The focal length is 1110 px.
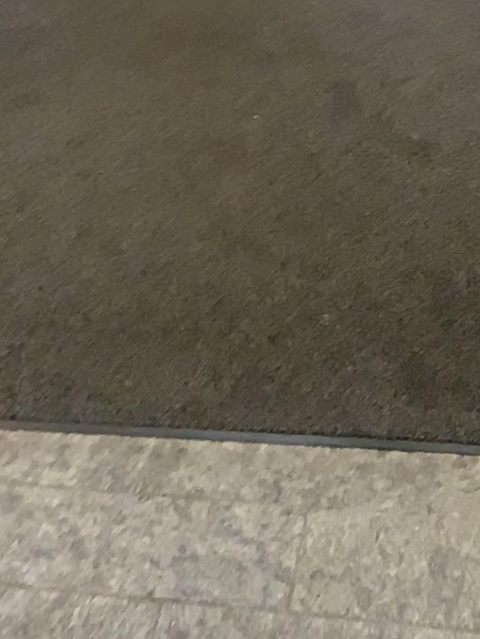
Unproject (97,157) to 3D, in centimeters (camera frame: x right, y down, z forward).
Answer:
(-36, -41, 284)

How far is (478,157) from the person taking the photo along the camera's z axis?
2.66 m

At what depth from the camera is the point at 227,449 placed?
2.08 m

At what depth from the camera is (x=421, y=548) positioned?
1870 mm

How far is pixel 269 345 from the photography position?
2.27m

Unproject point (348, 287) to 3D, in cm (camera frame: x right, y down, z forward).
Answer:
(23, -7, 237)

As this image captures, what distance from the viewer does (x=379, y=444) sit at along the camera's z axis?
2.05 m

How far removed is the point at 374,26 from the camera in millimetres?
3206

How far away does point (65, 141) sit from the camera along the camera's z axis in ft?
9.54

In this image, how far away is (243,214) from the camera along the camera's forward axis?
8.53 ft

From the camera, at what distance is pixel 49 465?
2099mm

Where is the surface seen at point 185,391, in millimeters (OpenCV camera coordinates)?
(-103, 138, 2198)

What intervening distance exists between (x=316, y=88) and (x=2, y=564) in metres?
1.57
